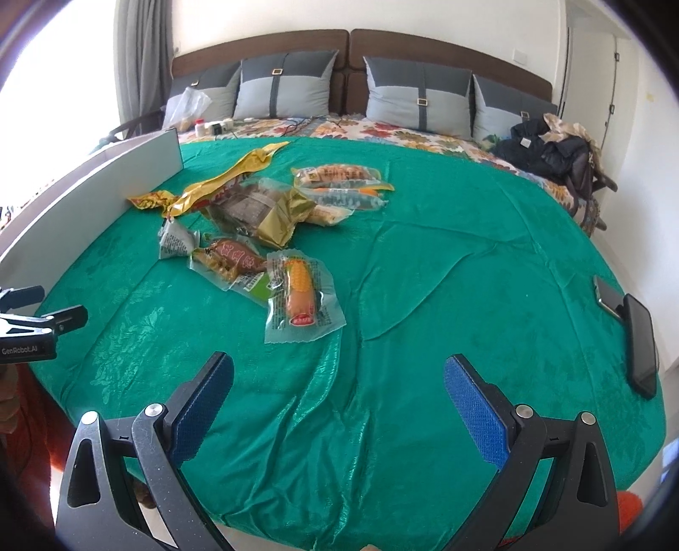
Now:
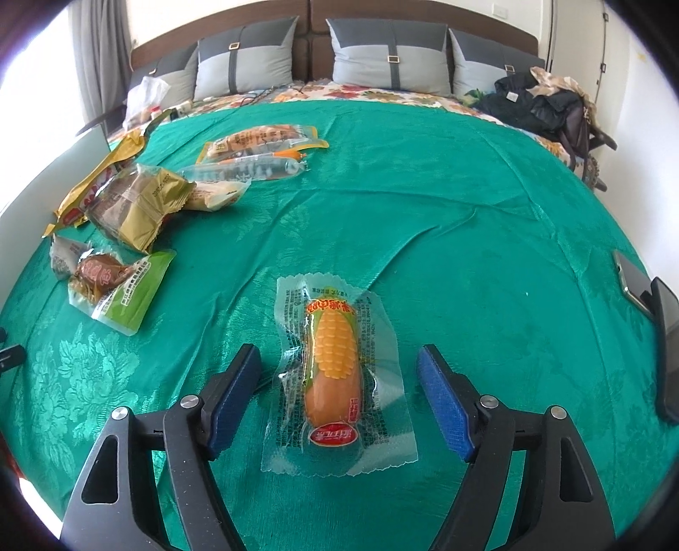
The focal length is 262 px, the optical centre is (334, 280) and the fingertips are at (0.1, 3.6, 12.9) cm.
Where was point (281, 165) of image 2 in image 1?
[368, 200]
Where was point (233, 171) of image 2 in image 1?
[331, 198]
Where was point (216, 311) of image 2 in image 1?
[351, 289]
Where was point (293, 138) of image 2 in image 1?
[368, 179]
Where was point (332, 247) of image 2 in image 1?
[415, 260]
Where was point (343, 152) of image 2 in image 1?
[405, 195]
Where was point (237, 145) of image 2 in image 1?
[325, 177]
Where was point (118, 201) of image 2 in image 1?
[254, 204]
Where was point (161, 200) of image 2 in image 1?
[290, 211]
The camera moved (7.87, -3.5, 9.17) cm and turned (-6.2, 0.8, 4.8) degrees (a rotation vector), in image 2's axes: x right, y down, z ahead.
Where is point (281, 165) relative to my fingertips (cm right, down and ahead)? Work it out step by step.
In image 1: (368, 200)
Lens distortion: too large to triangulate
Estimated depth ≈ 22.4 cm
Right of the camera ≈ -4.9 cm
Down from the camera ≈ -10.7 cm
From the fingertips = (right, down, depth) − fingertips = (-4.9, -10.7, 22.4) − (0.1, 3.6, 12.9) = (-5.0, -14.3, 9.5) cm
Is that point where the fingertips would close? no
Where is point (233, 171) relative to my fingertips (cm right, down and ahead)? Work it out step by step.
In image 1: (331, 198)
Lens distortion: too large to triangulate
Estimated depth ≈ 22.5 cm
Right of the camera ≈ -9.8 cm
Down from the camera ≈ -10.6 cm
From the fingertips = (right, down, depth) − fingertips = (-9.8, -10.6, 22.5) − (0.1, 3.6, 12.9) = (-9.9, -14.2, 9.6) cm
Is that point where the fingertips would close? no
